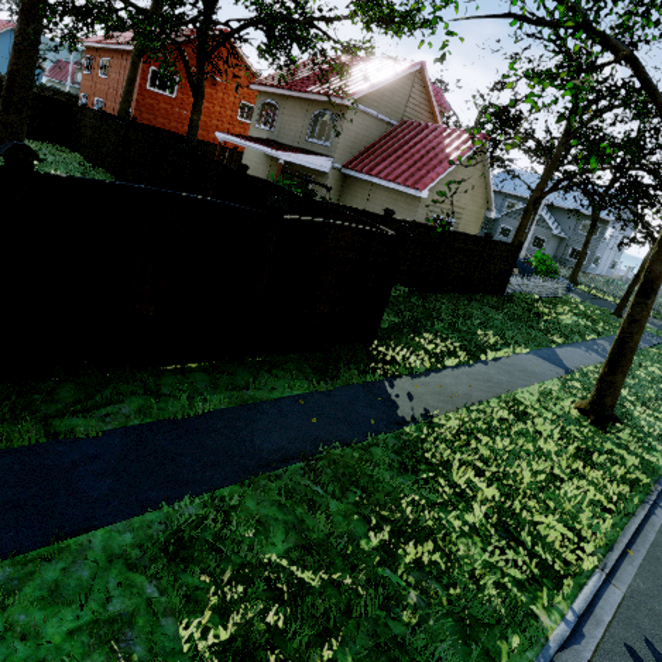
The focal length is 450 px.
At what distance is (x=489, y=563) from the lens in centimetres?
501

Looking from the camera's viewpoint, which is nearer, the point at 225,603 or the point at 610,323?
the point at 225,603

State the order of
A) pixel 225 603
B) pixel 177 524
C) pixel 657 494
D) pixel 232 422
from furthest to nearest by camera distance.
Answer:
pixel 657 494 > pixel 232 422 > pixel 177 524 > pixel 225 603

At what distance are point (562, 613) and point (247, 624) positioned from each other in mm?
3226

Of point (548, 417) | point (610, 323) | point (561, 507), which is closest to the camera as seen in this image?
point (561, 507)

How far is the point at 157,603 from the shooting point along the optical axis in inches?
141

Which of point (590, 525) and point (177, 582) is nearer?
point (177, 582)

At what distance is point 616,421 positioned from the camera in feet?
32.1

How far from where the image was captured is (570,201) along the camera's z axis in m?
48.1

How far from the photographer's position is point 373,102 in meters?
21.6

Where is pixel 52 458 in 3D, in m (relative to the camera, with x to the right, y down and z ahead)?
(-2.63, 1.18, 4.49)

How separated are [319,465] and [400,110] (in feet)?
73.4

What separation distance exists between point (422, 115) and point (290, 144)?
25.1ft

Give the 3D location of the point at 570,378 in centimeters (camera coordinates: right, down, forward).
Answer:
(622, 119, 1169)

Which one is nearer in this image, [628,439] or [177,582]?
[177,582]

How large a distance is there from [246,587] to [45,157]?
2056 cm

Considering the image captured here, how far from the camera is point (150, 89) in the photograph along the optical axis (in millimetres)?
29276

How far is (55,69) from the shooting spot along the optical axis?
232ft

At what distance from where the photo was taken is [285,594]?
394 centimetres

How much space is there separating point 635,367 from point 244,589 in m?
15.6

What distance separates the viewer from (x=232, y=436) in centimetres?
556

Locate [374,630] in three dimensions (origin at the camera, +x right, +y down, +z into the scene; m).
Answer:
(0.37, 2.41, 3.91)

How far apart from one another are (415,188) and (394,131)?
5605mm
